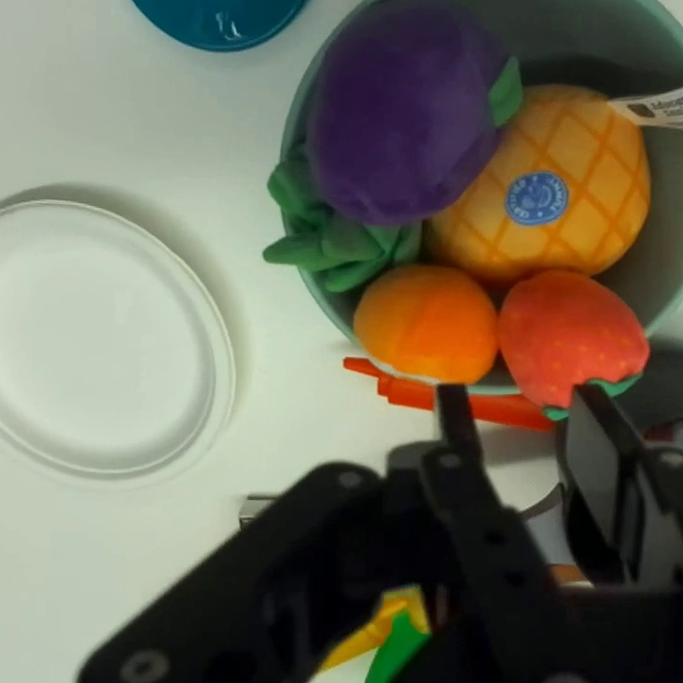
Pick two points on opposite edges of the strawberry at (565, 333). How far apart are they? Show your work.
Physical size ≈ 4.8 cm
Edge pixels: (504, 362), (626, 305)
Size in the image = √((626 − 504)² + (362 − 305)²) = 135 px
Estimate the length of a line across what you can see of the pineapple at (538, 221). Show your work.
Physical size ≈ 7.7 cm
Edge pixels: (495, 280), (618, 114)
Size in the image = √((618 − 495)² + (280 − 114)²) = 207 px
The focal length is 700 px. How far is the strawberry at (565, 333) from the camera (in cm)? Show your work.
Depth = focal length × physical size / size in the image = 700 × 4.8 / 135 = 24.9 cm
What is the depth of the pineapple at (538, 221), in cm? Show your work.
Depth = focal length × physical size / size in the image = 700 × 7.7 / 207 = 26.0 cm
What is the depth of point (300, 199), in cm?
26.2
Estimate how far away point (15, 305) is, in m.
0.40
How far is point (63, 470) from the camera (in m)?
0.43
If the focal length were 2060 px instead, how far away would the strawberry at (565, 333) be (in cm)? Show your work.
Depth = focal length × physical size / size in the image = 2060 × 4.8 / 135 = 73.2 cm
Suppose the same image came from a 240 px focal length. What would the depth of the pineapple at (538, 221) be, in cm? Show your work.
Depth = focal length × physical size / size in the image = 240 × 7.7 / 207 = 8.9 cm
